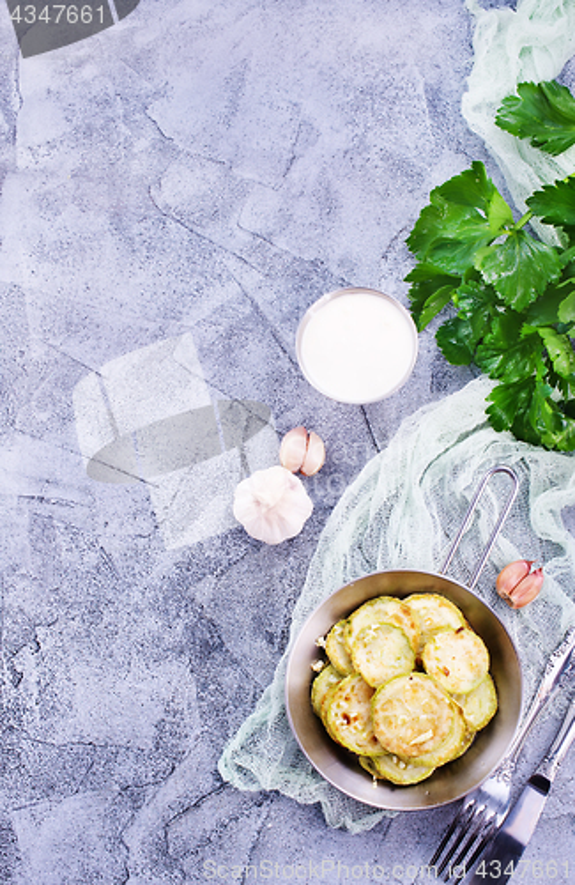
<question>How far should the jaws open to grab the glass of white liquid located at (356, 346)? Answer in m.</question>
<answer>0.075</answer>
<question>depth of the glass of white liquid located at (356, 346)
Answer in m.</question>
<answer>0.649</answer>
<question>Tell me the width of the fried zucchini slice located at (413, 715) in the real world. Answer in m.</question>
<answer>0.048</answer>
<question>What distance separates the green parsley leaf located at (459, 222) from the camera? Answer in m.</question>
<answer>0.629</answer>
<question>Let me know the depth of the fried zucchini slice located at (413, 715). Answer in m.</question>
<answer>0.577</answer>
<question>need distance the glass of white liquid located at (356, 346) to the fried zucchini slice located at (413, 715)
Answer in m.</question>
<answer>0.233</answer>
